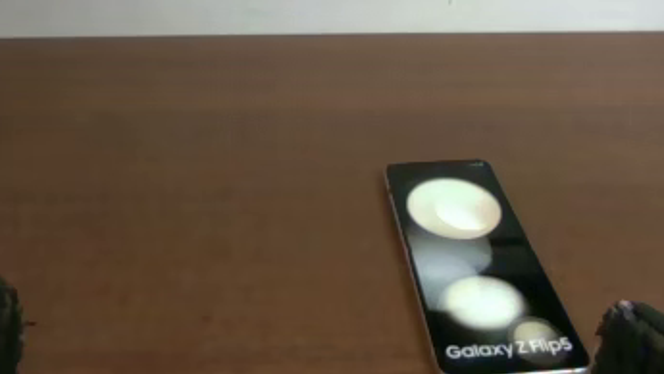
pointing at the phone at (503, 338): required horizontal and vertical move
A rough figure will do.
Right: 9cm and down: 16cm.
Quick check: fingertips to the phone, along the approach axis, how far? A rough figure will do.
Around 15cm.
